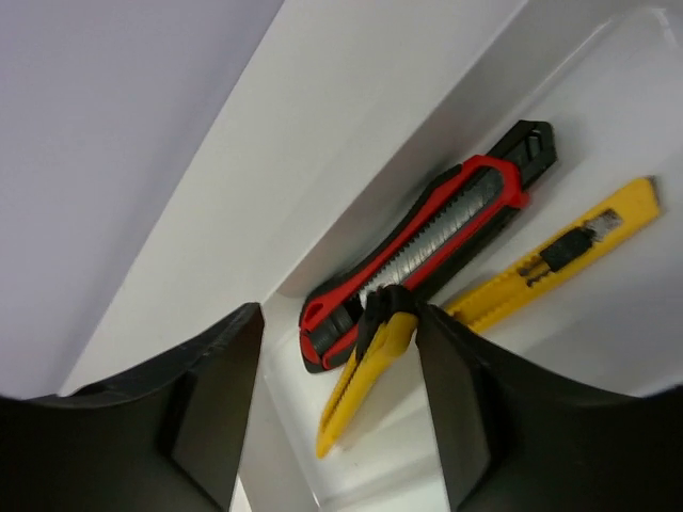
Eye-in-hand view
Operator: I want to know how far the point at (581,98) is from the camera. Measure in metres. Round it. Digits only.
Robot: 0.14
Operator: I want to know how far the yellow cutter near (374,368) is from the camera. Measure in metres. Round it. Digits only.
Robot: 0.16
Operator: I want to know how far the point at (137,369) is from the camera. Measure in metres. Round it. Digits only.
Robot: 0.09
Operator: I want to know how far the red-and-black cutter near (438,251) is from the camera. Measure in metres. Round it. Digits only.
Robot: 0.17
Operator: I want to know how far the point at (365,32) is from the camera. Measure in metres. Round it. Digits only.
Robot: 0.21
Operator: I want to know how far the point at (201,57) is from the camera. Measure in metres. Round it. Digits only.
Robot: 0.29
